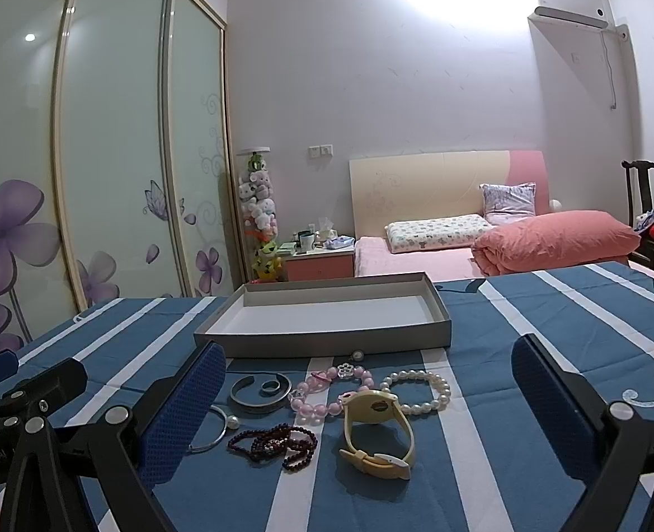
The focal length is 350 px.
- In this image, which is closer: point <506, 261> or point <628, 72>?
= point <506, 261>
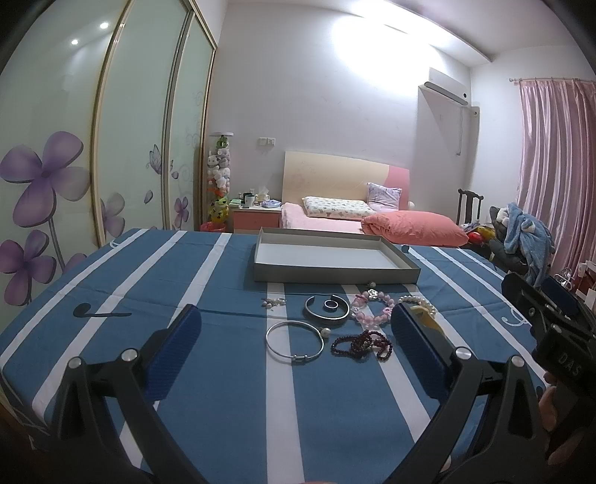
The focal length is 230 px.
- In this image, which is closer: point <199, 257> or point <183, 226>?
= point <199, 257>
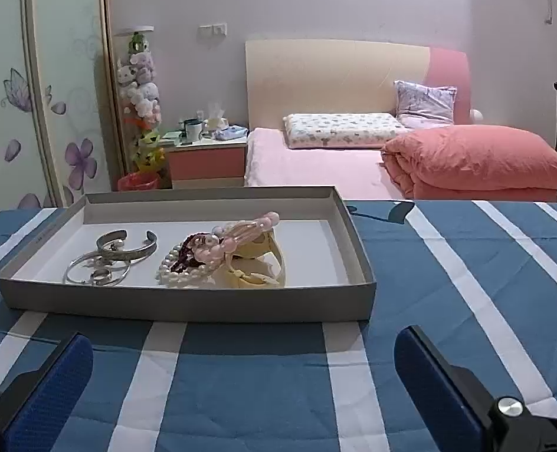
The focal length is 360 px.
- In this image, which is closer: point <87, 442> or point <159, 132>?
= point <87, 442>
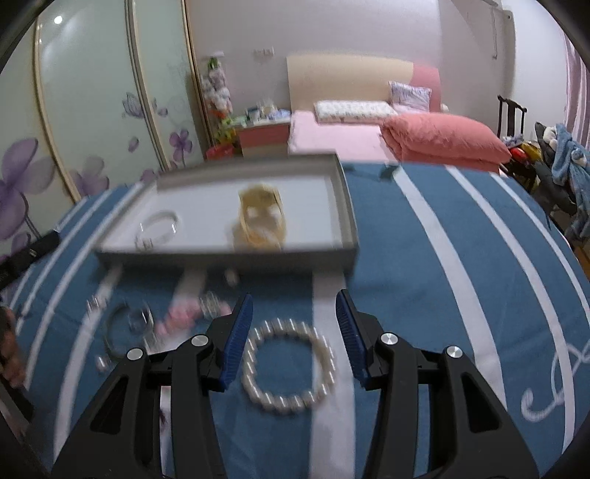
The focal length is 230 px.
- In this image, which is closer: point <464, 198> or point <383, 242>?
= point <383, 242>
